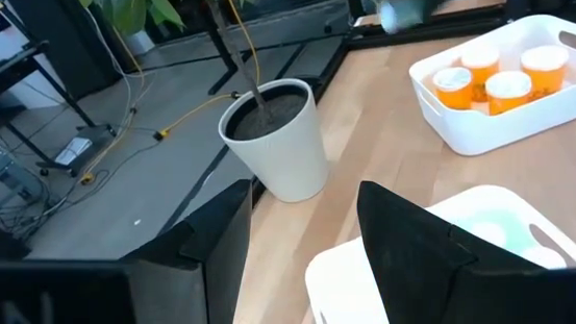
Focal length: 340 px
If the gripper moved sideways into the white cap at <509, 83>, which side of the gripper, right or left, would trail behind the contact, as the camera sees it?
left
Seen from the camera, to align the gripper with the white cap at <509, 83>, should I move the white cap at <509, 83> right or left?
left
